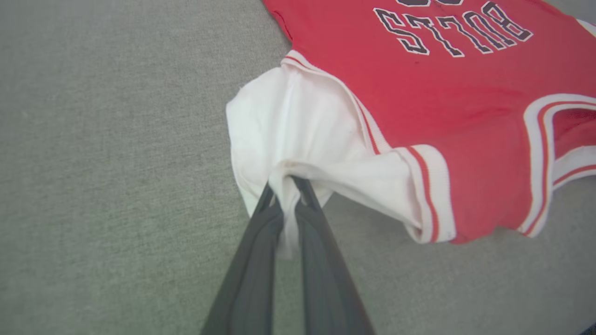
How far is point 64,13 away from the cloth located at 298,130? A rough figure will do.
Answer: 27 cm
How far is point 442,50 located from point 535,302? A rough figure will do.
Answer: 20 cm
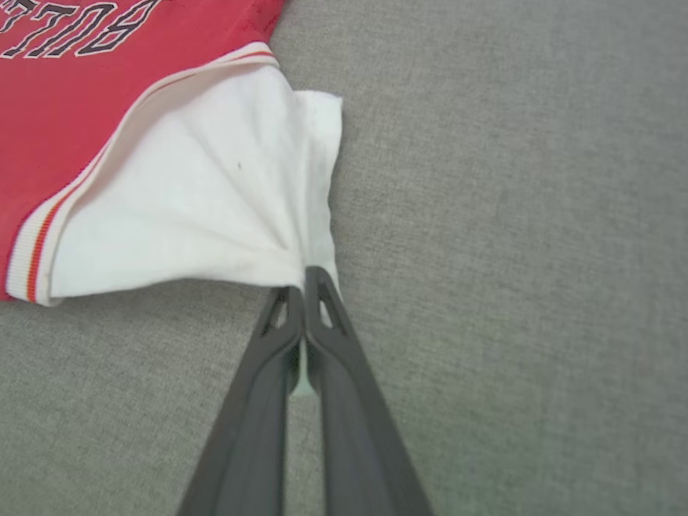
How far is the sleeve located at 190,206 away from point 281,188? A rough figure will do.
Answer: 4 cm
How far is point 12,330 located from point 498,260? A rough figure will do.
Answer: 20 cm
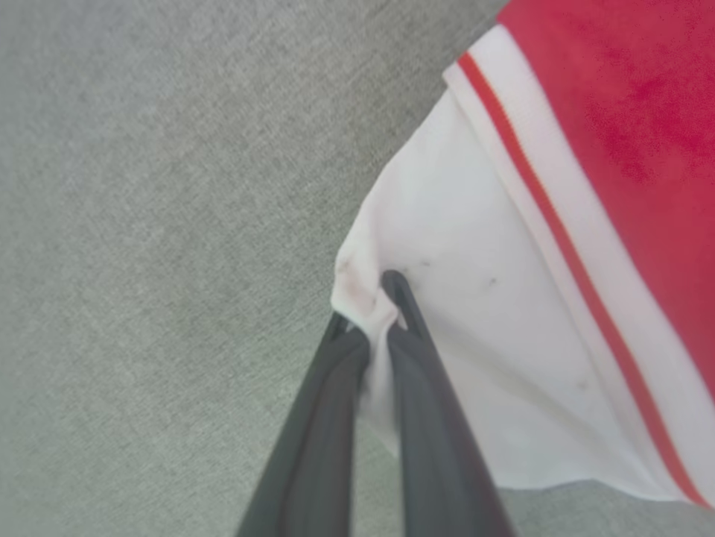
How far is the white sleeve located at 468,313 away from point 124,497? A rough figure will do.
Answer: 17 cm
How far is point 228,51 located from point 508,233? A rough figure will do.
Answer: 10 cm
